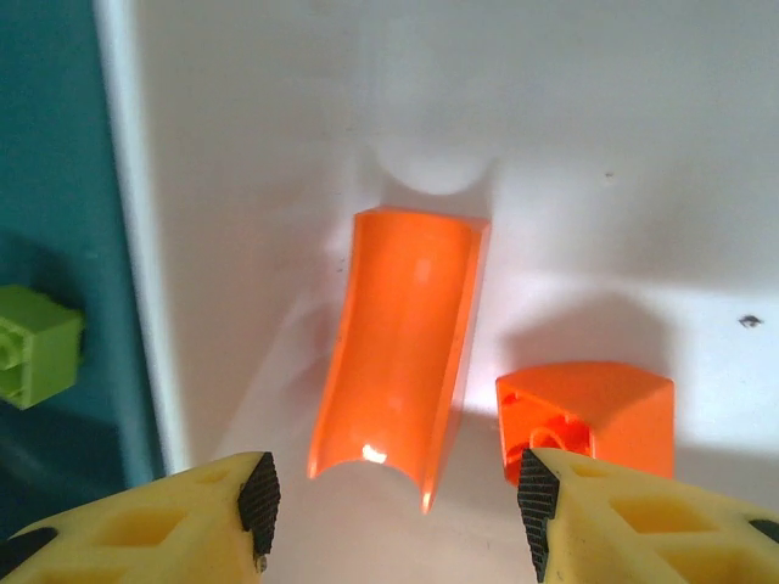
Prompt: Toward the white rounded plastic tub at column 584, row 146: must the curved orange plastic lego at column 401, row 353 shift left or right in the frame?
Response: Right.

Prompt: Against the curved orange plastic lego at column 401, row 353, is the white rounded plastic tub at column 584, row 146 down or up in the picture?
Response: Up.

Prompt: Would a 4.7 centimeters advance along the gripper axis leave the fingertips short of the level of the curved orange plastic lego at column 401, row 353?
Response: No.

